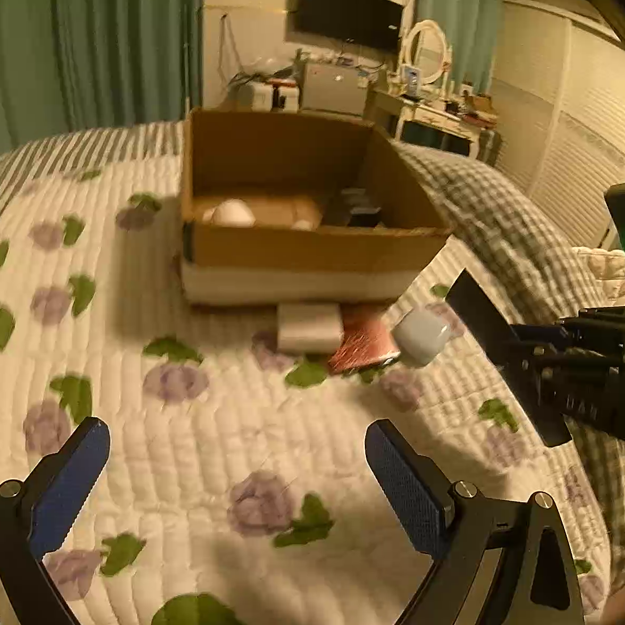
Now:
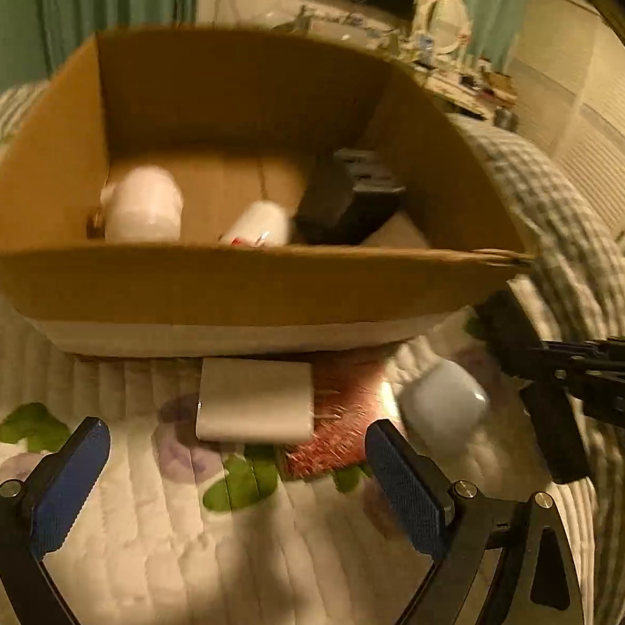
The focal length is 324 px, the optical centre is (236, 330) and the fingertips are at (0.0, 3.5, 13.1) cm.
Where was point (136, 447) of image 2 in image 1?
[241, 355]
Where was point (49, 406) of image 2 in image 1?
[177, 338]
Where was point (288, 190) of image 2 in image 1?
[310, 214]
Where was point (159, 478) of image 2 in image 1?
[258, 370]
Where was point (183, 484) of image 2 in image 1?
[272, 372]
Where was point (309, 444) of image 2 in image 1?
[342, 352]
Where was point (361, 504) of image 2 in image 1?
[379, 390]
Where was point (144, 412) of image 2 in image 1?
[242, 339]
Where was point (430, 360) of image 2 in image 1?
[410, 309]
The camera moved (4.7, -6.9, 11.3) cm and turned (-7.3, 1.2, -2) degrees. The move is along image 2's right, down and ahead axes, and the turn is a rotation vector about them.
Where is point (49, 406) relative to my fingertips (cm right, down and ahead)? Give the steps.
In image 1: (177, 338)
Lens distortion: too large to triangulate
Depth ≈ 14.6 cm
Right of the camera ≈ -9.8 cm
Down from the camera ≈ 4.0 cm
From the fingertips = (right, down, depth) - fingertips = (-9.8, 4.0, 14.6) - (0.0, 3.5, 13.1) = (-9.8, 0.5, 1.5) cm
If I closed now, would that point be between the fingertips? no
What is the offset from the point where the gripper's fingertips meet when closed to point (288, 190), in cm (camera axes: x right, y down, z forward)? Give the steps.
In image 1: (310, 214)
Lens distortion: too large to triangulate
Depth ≈ 22.1 cm
Right of the camera ≈ 3.9 cm
Down from the camera ≈ -10.3 cm
From the fingertips = (right, down, depth) - fingertips = (3.9, -10.3, 22.1) - (0.0, 3.5, 13.1) = (3.9, -13.8, 9.0) cm
If I closed now, would that point be between the fingertips? no
